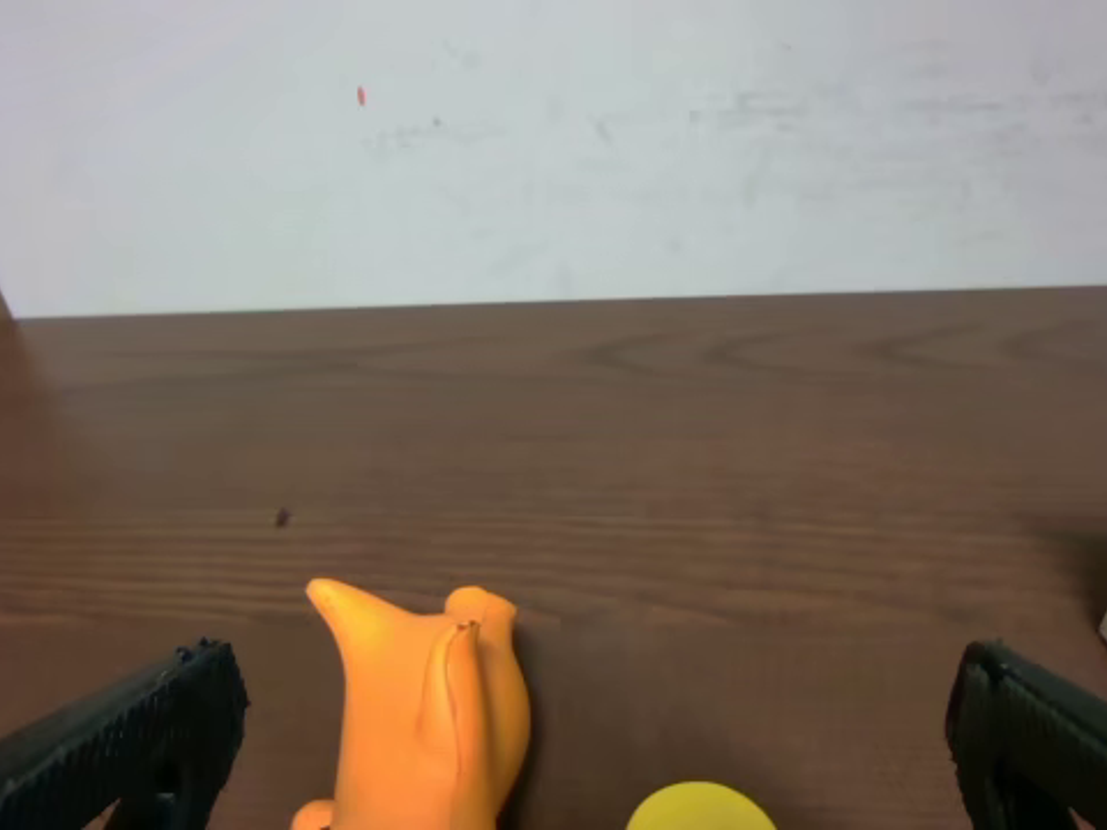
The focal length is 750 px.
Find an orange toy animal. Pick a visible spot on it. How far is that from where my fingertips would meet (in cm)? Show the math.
Where the fingertips would meet: pixel (577, 681), depth: about 9.5 cm
Orange toy animal: pixel (432, 748), depth: about 20.3 cm
Ahead = object depth - fingertip depth = 20.3 - 9.5 = 10.8 cm
Right of the fingertips: about -4.0 cm
Down from the fingertips: about 5.7 cm
Total distance = sqrt(ahead^2 + right^2 + down^2) = sqrt(10.8^2 + (-4.0)^2 + 5.7^2) = 12.9 cm
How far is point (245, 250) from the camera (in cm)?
60.6
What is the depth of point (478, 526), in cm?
38.2
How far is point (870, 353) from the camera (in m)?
0.517
